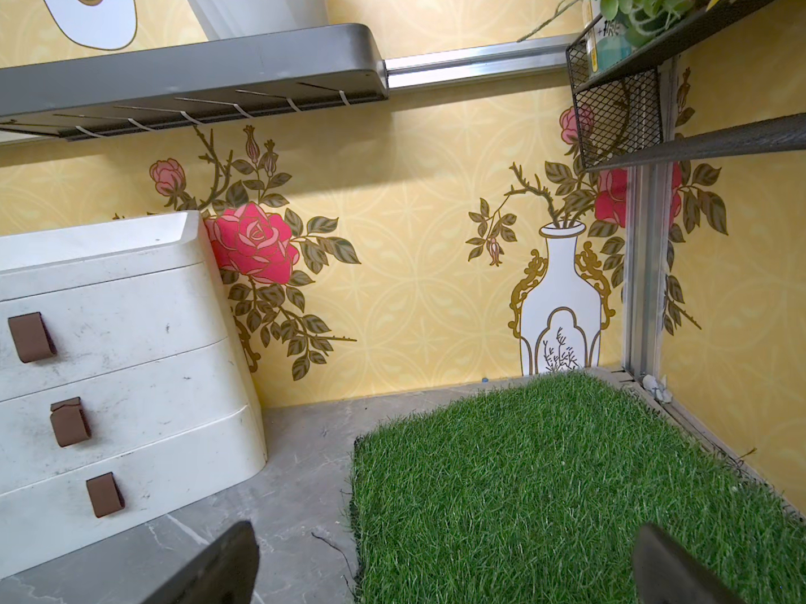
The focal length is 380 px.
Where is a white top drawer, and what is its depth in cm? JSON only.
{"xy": [130, 320], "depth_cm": 36.2}
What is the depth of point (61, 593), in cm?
33.3
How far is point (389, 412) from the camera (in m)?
0.55
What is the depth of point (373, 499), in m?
0.38
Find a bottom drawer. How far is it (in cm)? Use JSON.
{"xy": [3, 535], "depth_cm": 34.3}
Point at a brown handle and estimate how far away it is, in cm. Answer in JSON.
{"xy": [33, 342], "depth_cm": 32.5}
